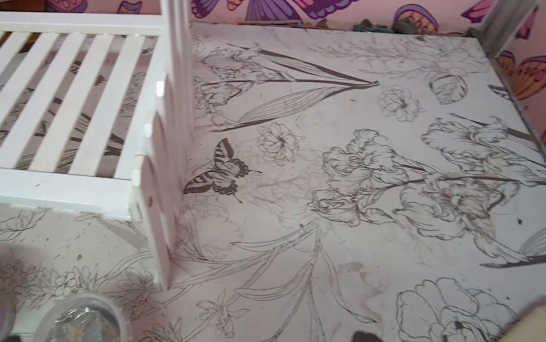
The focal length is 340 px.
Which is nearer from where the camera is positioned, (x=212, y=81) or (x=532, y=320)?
(x=532, y=320)

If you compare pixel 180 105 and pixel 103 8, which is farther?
pixel 103 8

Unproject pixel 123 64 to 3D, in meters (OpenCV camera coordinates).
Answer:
(-0.136, -0.091, 0.283)

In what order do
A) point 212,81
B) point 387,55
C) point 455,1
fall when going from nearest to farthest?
point 212,81, point 387,55, point 455,1

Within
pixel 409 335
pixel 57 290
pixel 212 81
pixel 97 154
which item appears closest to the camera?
pixel 97 154

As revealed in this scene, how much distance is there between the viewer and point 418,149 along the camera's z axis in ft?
1.49

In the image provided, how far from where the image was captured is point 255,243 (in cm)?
34.7

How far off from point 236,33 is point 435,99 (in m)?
0.30

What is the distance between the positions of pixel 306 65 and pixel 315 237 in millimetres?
264

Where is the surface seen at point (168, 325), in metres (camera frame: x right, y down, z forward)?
(-0.094, 0.128, 0.288)

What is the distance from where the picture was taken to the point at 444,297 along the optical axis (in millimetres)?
351

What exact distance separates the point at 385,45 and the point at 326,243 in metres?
0.34

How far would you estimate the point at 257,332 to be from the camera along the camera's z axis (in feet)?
0.99

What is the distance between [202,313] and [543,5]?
1.991 ft

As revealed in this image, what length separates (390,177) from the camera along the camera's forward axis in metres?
0.42

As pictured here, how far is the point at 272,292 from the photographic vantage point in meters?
0.32

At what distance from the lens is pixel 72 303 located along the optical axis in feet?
0.73

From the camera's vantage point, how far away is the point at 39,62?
10.66 inches

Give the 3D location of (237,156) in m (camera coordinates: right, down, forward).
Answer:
(-0.046, -0.017, 0.409)

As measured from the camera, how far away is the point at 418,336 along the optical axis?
1.070 ft

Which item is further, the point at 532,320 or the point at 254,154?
the point at 254,154

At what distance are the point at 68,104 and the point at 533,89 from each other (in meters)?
0.61

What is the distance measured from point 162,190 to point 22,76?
169 millimetres
